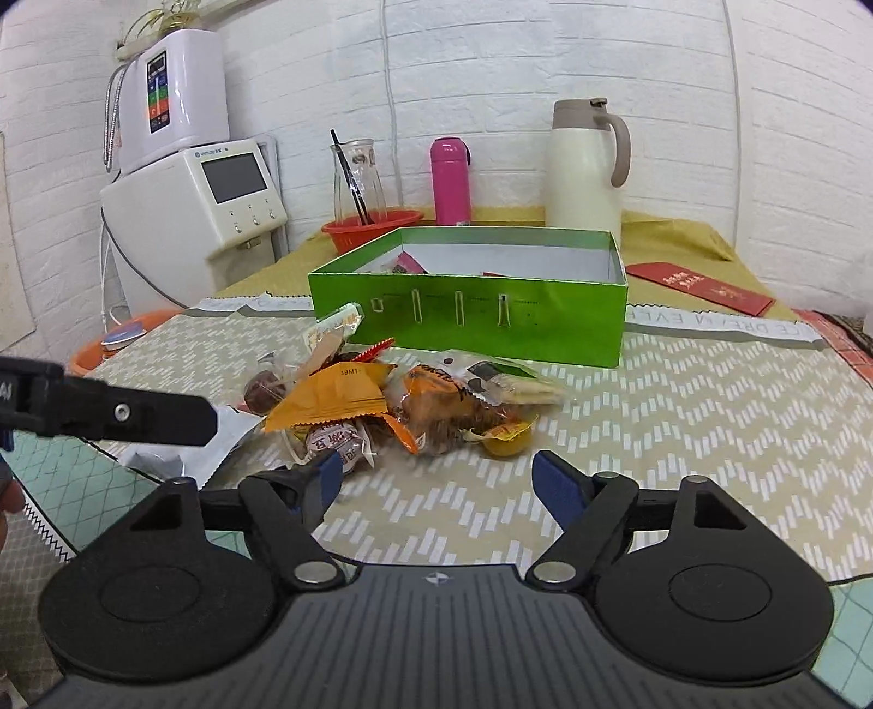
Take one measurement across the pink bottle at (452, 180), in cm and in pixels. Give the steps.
Physical size ≈ 6.2 cm
Opposite edges: (432, 181), (469, 180)
Apparent size = sqrt((469 - 432)^2 + (181 - 180)^2) = 37 px
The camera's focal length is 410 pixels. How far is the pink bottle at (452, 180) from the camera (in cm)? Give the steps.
Depth = focal length * physical size / apparent size = 410 * 6.2 / 37 = 68.7 cm
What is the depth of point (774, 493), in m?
0.162
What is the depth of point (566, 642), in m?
0.039
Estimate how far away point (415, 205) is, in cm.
77.0
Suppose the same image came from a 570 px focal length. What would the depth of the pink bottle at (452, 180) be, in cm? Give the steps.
Depth = focal length * physical size / apparent size = 570 * 6.2 / 37 = 95.5 cm
